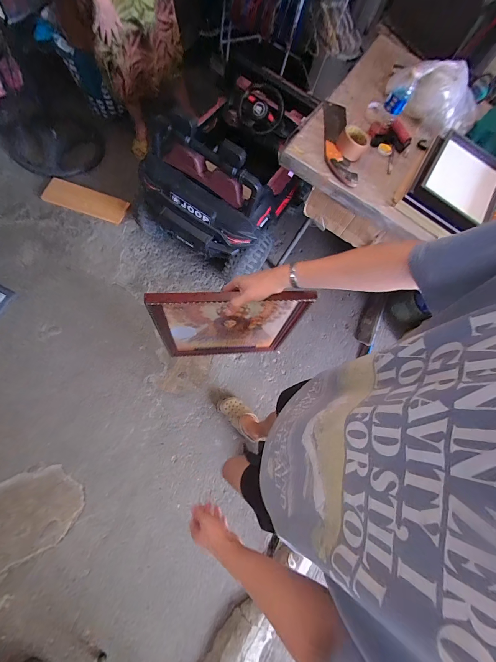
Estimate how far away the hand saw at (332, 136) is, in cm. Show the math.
Edges: (329, 102), (344, 185)
Actual size ≈ 27.2 cm
Apparent size = √((344 - 329)² + (185 - 102)²) = 84 px
Focal length ≈ 290 px
Depth = focal length · actual size / apparent size = 290 · 27.2 / 84 = 93.9 cm
